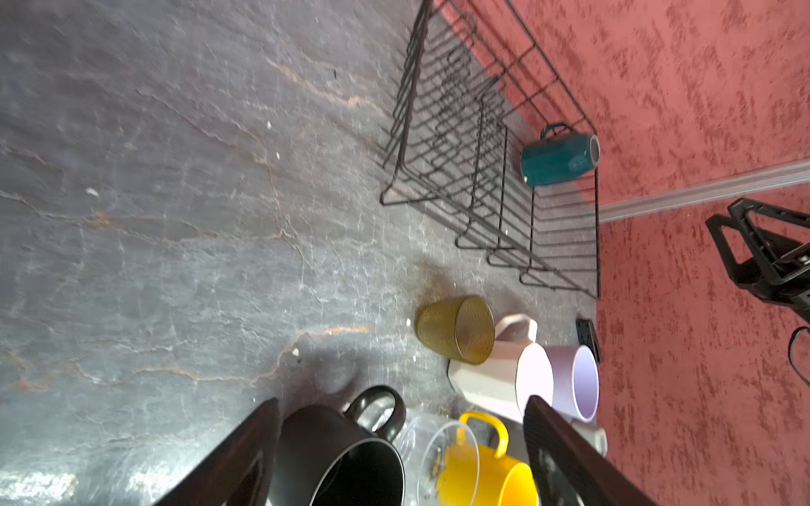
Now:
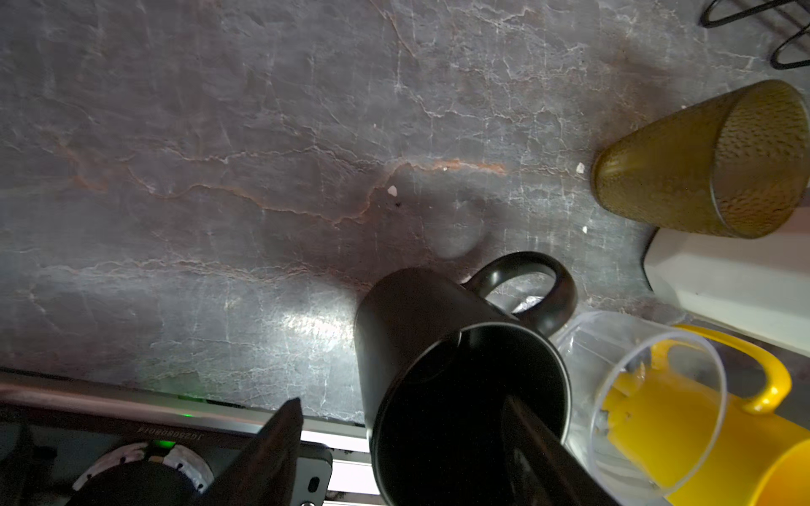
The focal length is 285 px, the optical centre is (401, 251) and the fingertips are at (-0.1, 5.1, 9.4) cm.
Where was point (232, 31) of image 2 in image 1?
[190, 260]
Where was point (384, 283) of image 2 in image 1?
[289, 423]
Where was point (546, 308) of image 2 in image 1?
[391, 422]
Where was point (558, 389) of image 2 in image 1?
[399, 477]
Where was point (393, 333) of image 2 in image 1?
[304, 463]
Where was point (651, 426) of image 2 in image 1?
[455, 483]
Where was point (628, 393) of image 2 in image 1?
[443, 464]
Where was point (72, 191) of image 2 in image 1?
[11, 394]
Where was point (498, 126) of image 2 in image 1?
[361, 303]
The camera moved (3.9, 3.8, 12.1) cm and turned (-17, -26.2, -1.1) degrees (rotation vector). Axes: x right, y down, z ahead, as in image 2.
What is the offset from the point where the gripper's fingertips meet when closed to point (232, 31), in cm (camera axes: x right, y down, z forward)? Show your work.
In image 1: (190, 260)
Lens distortion: small, but non-square pixels can throw off triangulation
Depth by eye ≈ 15.3 cm
Right of the camera ≈ -9.1 cm
Down from the camera ≈ -11.1 cm
Offset = (right, down, depth) − fingertips = (-9.1, -11.1, 15.3) − (-0.1, 5.1, 9.4) = (-9.0, -16.2, 5.9) cm
Between the fingers? no
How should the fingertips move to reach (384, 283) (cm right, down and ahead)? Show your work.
In image 1: (289, 423)
Lens distortion: small
Corrected for the turn = (289, 423) rotated by (17, 26.2, 1.1) degrees = (428, 314)
Parallax in x = 428 − 384 = 44 px
Pixels from centre = 428 − 401 = 27 px
Depth = (focal length × move right − pixels from centre × move ahead) / parallax = (285 × 3.9 − 27 × 12.1) / 44 = (1111.5 − 326.7) / 44 = 784.8 / 44 = 17.8 cm
Right of the camera = (x − centre x) × depth / focal length = (384 − 401) × 17.8 / 285 = -1.1 cm
Down from the camera = (y − centre y) × depth / focal length = (283 − 251) × 17.8 / 285 = 2.0 cm
Offset = (right, down, depth) − fingertips = (-1.1, 2.0, 17.8) − (-0.1, 5.1, 9.4) = (-1.0, -3.1, 8.4) cm
Between the fingers? no
